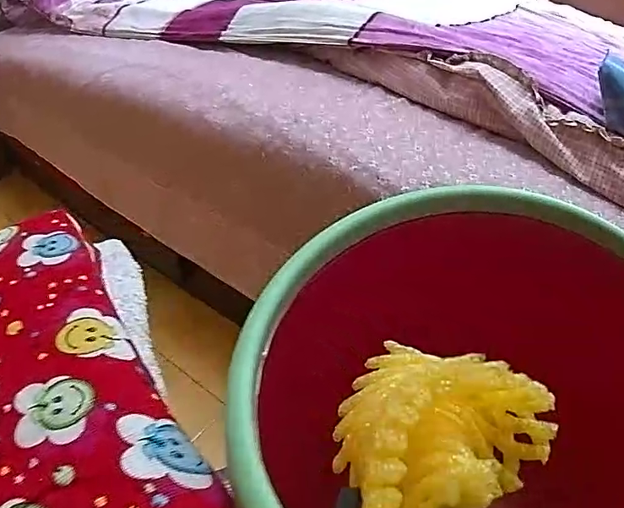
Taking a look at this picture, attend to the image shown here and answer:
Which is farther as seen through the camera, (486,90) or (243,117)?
(243,117)

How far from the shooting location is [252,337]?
19.7cm

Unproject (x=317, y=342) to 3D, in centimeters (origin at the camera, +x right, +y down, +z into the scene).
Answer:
(0.3, 4.1, 23.8)

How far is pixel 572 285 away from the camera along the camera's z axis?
26.4cm

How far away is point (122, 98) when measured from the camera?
2.786ft

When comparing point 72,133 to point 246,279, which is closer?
point 246,279

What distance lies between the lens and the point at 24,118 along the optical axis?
1.180 m

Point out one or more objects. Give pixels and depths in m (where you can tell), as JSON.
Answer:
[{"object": "large bed", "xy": [270, 151], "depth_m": 0.673}, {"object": "yellow foam net", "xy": [422, 456]}]

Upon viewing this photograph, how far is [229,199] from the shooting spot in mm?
761

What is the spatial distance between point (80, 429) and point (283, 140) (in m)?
0.532

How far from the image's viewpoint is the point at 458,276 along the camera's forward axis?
0.276 metres

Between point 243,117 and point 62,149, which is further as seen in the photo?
point 62,149

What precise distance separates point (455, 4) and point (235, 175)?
88.6cm

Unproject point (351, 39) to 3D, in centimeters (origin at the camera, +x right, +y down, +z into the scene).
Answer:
(4.8, -34.7, 78.5)

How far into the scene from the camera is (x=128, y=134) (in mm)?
870

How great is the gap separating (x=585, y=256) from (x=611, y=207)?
32.9cm

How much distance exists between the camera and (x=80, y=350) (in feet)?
0.700

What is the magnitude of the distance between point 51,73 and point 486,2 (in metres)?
1.167
